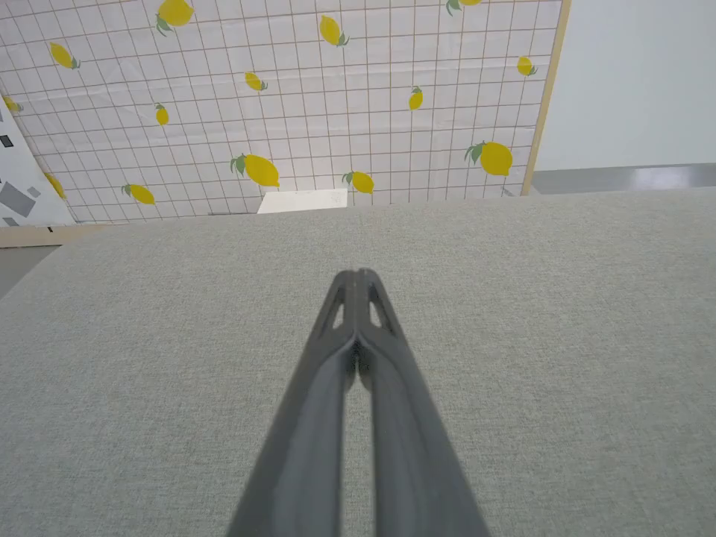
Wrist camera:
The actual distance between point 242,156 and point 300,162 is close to 14.7 centimetres.
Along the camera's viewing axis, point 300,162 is 91.9 centimetres out.
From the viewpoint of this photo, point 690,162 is 110.9 centimetres away.
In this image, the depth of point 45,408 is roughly 25.1 centimetres.
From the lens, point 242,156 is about 90.6 centimetres away.
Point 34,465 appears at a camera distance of 21.9 centimetres.
